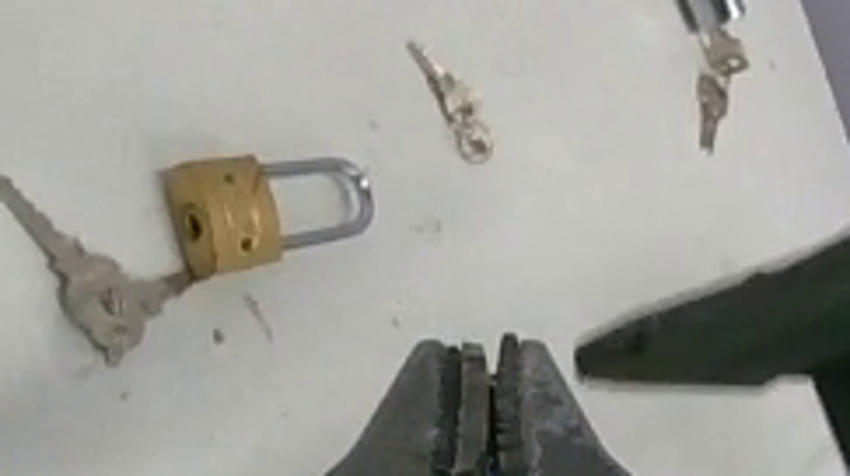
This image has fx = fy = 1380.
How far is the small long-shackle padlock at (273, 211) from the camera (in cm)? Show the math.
Actual span: about 2.4 cm
Edges: (263, 163), (282, 252)
Span in the image = sqrt((282 - 263)^2 + (252 - 163)^2) = 91 px
Distance from the camera = focal length * actual span / span in the image = 1380 * 2.4 / 91 = 36.4 cm
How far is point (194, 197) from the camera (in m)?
0.35
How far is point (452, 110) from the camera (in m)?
0.47
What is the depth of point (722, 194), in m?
0.63
